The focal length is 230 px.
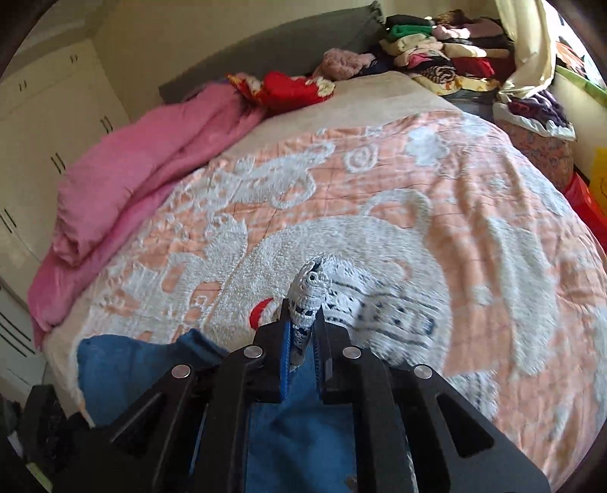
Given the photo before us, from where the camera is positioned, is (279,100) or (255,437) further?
(279,100)

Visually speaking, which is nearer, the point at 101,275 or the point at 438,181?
the point at 438,181

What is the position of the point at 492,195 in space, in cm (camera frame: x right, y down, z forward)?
(25.5, -7.2, 22.8)

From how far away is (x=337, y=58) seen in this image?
3.667ft

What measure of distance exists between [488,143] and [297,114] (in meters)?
0.69

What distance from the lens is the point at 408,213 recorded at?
0.887 feet

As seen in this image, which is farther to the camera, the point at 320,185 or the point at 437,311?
the point at 320,185

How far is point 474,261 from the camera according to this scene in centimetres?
18.5

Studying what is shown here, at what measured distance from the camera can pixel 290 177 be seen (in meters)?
0.41

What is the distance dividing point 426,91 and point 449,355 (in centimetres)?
93.4

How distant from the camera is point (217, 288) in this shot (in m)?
0.29

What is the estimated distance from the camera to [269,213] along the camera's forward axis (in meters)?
0.36

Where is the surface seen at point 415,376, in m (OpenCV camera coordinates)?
(0.038, 0.043, 0.063)

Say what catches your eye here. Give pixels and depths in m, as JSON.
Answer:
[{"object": "bed", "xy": [474, 197], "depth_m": 0.236}]

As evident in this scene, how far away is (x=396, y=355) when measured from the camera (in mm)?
148

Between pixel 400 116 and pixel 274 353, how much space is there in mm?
637

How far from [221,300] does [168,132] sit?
60.5 cm

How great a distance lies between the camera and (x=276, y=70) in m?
1.48
